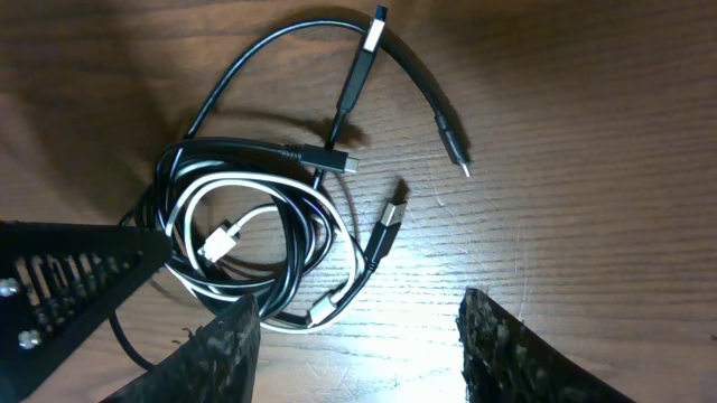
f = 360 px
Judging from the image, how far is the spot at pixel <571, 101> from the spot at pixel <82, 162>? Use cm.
27.2 cm
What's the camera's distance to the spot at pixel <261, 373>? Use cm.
24.1 cm
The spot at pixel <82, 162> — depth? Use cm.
22.3 cm
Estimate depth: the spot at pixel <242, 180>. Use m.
0.189 m
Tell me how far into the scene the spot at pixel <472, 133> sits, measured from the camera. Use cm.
17.0 cm
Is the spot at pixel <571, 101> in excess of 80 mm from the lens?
Yes
